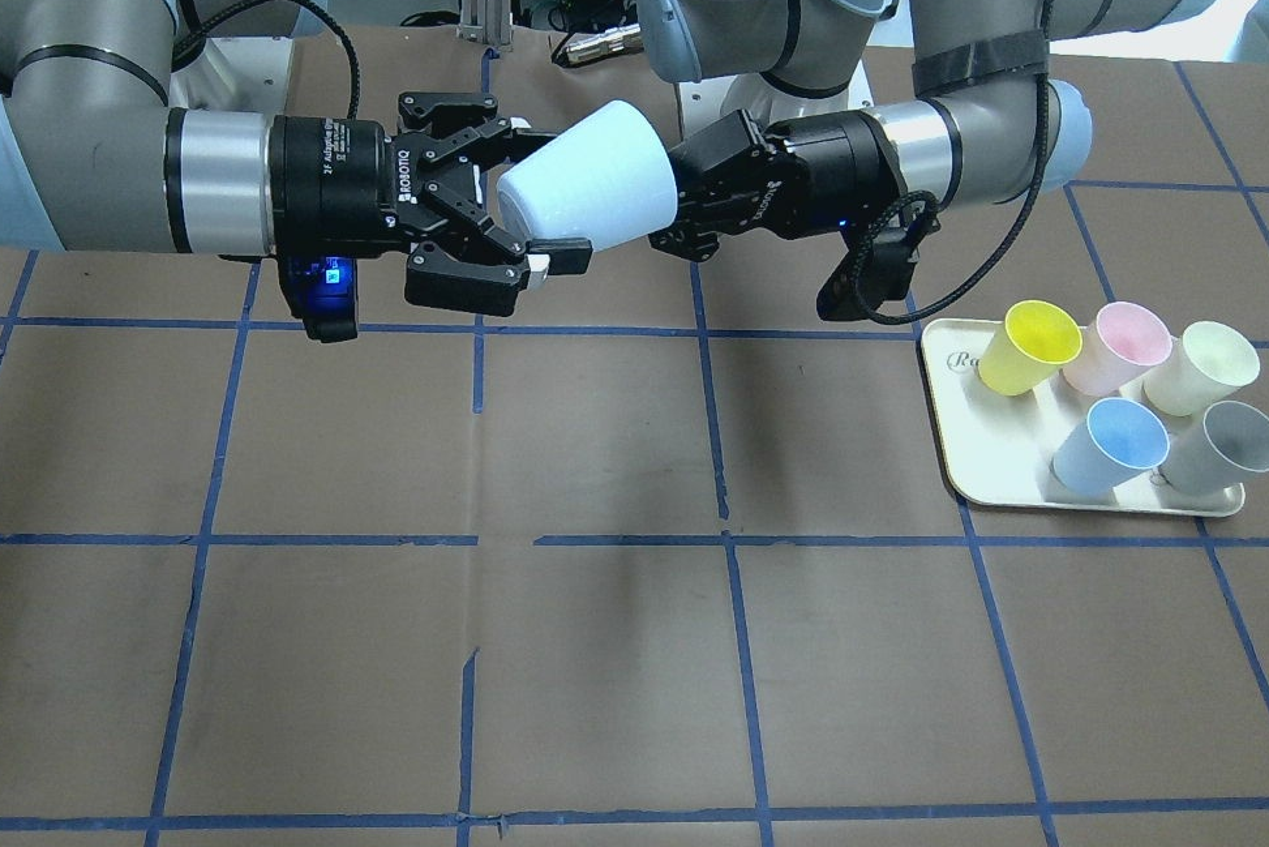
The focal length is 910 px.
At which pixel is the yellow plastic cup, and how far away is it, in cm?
(1025, 351), 89.9 cm
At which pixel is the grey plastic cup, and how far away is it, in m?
(1233, 443), 0.890 m
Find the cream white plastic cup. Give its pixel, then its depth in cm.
(1212, 360), 93.7 cm
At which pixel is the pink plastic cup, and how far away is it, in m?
(1124, 339), 0.943 m
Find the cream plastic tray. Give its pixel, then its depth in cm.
(997, 450), 91.8 cm
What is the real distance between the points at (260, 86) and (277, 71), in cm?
3.8
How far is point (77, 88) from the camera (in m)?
0.453
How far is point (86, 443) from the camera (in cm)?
88.1
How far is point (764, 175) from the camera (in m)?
0.550
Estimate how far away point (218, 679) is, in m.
0.779
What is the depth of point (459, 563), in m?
0.838
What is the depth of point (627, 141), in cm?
49.8
